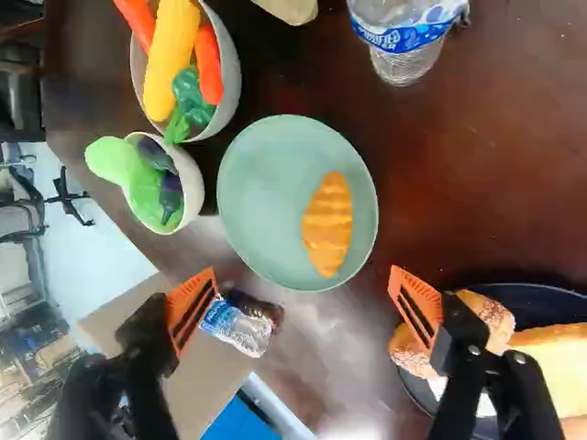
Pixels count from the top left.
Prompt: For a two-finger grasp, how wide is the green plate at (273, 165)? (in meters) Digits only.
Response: 0.251

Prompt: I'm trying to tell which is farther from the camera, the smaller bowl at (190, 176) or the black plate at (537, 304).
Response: smaller bowl

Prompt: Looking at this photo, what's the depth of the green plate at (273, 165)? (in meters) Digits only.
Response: 0.312

